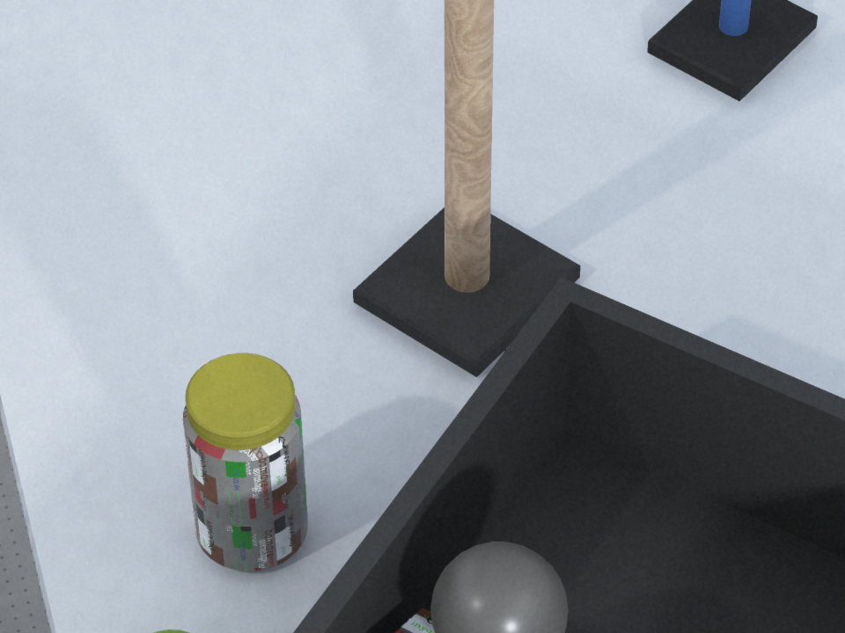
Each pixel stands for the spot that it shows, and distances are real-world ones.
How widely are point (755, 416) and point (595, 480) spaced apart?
0.409 feet

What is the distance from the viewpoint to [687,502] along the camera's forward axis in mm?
1644

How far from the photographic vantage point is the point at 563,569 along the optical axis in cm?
161.3

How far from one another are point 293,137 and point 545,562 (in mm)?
475

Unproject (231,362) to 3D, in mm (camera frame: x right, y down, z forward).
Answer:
(-105, 25, 1554)

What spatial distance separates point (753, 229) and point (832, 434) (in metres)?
0.271

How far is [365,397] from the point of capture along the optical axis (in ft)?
5.582

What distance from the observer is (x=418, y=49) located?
190.0 centimetres

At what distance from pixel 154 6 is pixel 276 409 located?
48.7 centimetres

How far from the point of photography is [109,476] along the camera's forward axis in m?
1.664

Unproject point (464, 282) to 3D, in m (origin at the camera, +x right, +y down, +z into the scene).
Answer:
(0.026, -0.021, 1.730)

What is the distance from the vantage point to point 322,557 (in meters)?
1.624

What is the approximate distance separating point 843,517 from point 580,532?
0.497ft

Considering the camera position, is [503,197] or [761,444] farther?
[503,197]

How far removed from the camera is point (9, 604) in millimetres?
2525

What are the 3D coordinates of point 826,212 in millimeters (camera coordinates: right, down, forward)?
(257, -66, 1799)

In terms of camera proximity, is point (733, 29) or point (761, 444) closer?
point (761, 444)

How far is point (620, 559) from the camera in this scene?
1.618 metres

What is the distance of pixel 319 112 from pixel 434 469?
0.416m

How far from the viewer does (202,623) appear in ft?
5.230

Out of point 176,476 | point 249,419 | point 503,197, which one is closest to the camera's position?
point 249,419

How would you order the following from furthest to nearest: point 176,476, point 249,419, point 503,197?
point 503,197 → point 176,476 → point 249,419

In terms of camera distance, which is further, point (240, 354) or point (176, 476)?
point (176, 476)
